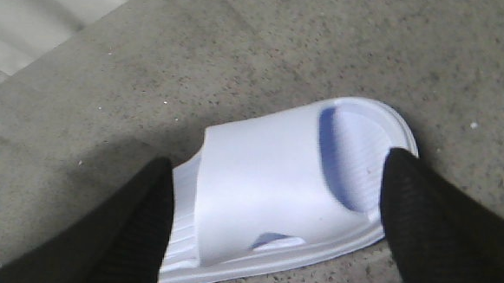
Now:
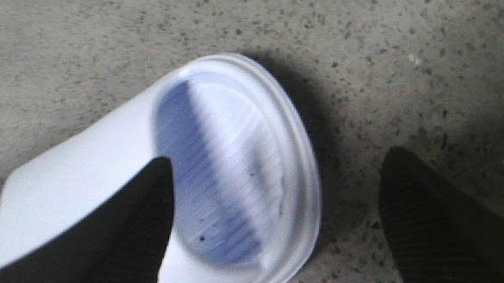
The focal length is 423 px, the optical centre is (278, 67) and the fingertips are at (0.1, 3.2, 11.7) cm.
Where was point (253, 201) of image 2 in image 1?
[368, 186]
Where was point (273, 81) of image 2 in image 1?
[401, 120]
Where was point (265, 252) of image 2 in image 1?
[371, 212]
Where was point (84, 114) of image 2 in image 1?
[234, 115]
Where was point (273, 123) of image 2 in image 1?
[396, 143]
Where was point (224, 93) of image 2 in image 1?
[362, 121]
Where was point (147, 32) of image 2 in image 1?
[301, 74]
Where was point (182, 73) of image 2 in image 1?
[336, 101]
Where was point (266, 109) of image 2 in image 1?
[393, 134]
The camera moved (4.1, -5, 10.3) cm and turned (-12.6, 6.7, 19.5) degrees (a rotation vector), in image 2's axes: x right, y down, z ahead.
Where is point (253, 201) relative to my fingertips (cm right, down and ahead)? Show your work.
Match in image 1: (368, 186)
Lens distortion: small
Corrected for the turn = (368, 186) rotated by (12.6, -6.7, -19.5) degrees = (334, 64)
Disparity in y = 64 - 201 = -137 px
Pixels from centre = 64 - 67 = -3 px
Depth = (focal length * move down - pixels from centre * move ahead) / disparity = (423 * (-5) - (-3) * 10.3) / (-137) = (-2115 - (-30.9)) / (-137) = -2084.1 / (-137) = 15.2 cm
Right of the camera = (x - centre x) * depth / focal length = (253 - 278) * 15.2 / 423 = -0.9 cm
Down from the camera = (y - centre y) * depth / focal length = (201 - 67) * 15.2 / 423 = 4.8 cm
From the fingertips = (right, down, depth) - fingertips = (-0.9, 4.8, 15.2) - (0.1, 3.2, 11.7) = (-1.0, 1.6, 3.5) cm
Is that point where the fingertips would close? no
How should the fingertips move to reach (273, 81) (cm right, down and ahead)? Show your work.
Match in image 1: (401, 120)
Lens distortion: small
Corrected for the turn = (401, 120) rotated by (12.6, -6.7, -19.5) degrees = (345, -7)
Disparity in y = -7 - 81 = -88 px
Pixels from centre = -7 - 67 = -74 px
Depth = (focal length * move down - pixels from centre * move ahead) / disparity = (423 * (-5) - (-74) * 10.3) / (-88) = (-2115 - (-762.2)) / (-88) = -1352.8 / (-88) = 15.4 cm
Right of the camera = (x - centre x) * depth / focal length = (273 - 278) * 15.4 / 423 = -0.2 cm
Down from the camera = (y - centre y) * depth / focal length = (81 - 67) * 15.4 / 423 = 0.5 cm
From the fingertips = (right, down, depth) - fingertips = (-0.2, 0.5, 15.4) - (0.1, 3.2, 11.7) = (-0.3, -2.7, 3.7) cm
Is that point where the fingertips would close? no
